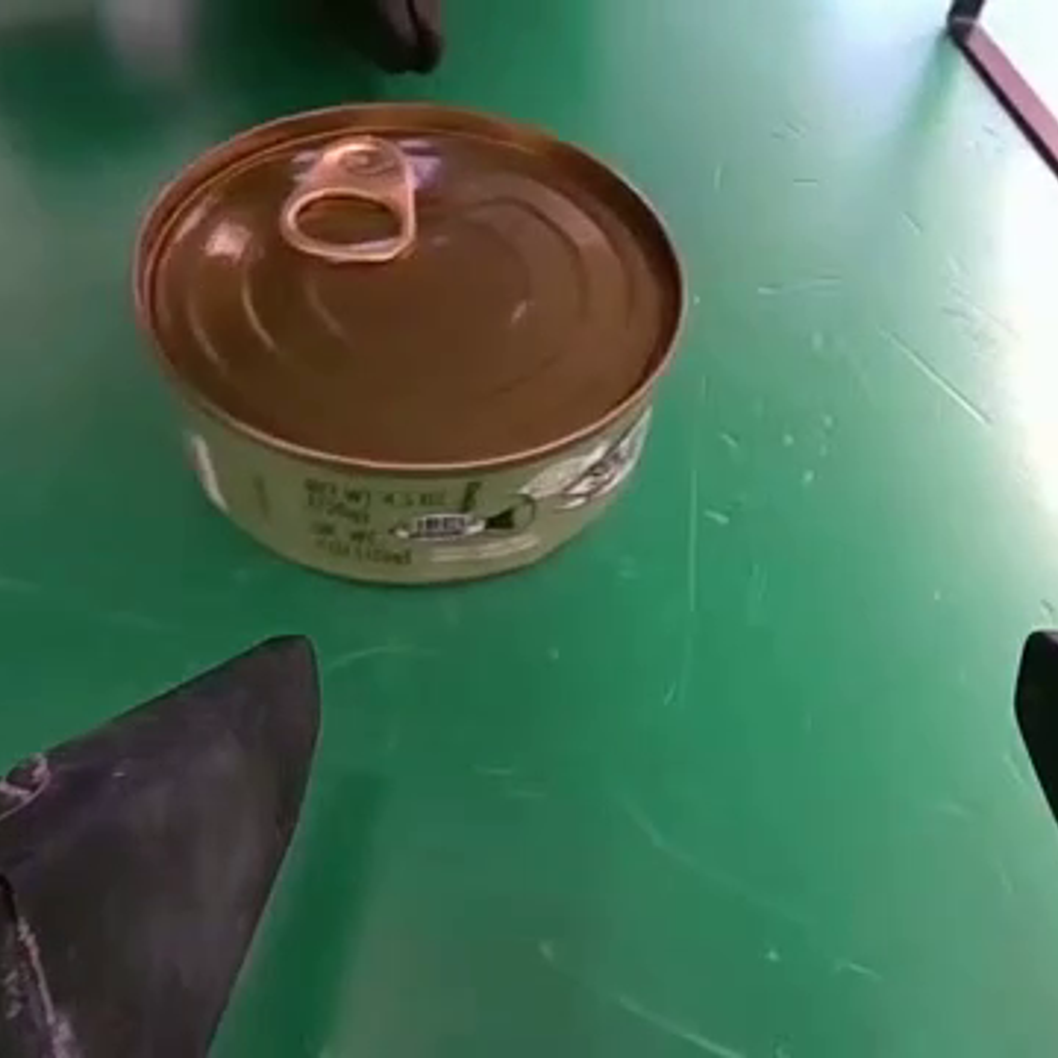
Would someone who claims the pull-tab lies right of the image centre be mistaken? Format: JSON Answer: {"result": "yes"}
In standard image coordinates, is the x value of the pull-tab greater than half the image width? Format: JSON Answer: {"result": "no"}
